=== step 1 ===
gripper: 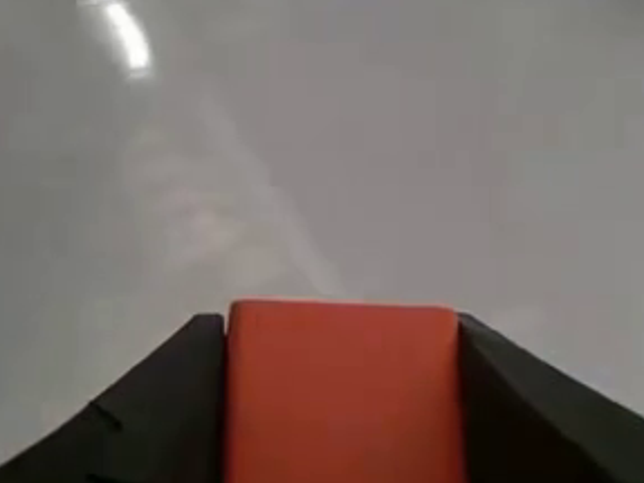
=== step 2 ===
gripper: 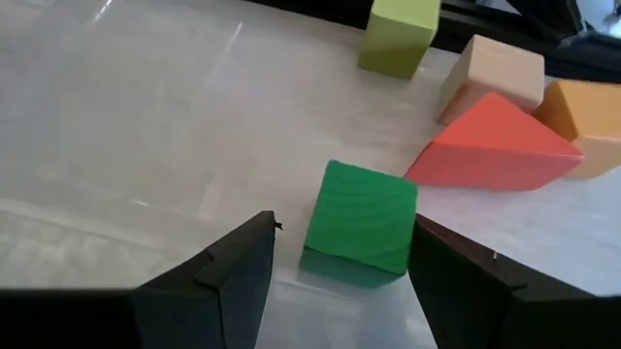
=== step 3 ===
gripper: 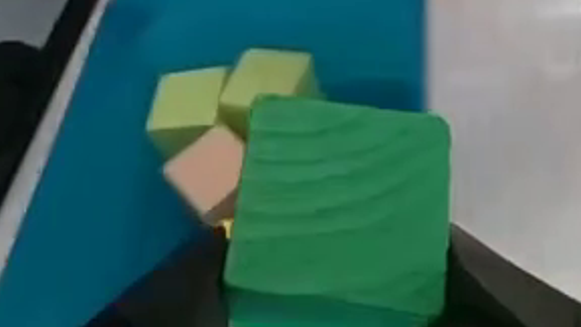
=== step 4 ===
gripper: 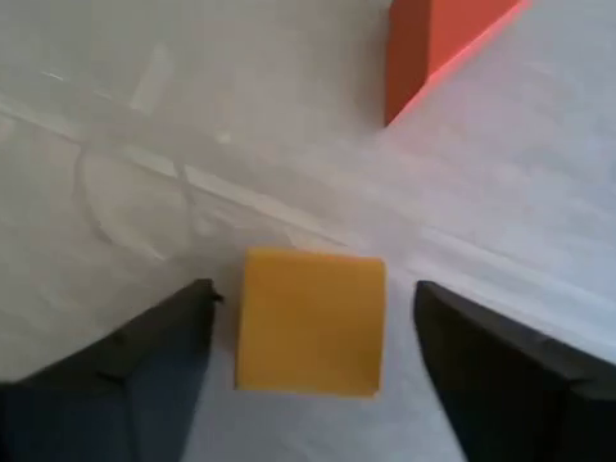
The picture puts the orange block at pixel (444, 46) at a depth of 10.0 centimetres.
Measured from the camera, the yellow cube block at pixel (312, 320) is 8.8 centimetres away.
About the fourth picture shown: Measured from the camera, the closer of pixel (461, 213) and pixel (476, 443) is pixel (476, 443).
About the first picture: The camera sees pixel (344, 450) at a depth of 8.9 centimetres.
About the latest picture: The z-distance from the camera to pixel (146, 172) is 12.1 centimetres.
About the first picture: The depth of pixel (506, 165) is 26.5 centimetres.
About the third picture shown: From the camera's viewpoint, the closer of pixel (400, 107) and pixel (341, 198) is pixel (341, 198).
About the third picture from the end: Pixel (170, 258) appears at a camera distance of 11.6 centimetres.
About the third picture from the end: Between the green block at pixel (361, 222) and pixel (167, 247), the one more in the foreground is the green block at pixel (361, 222).
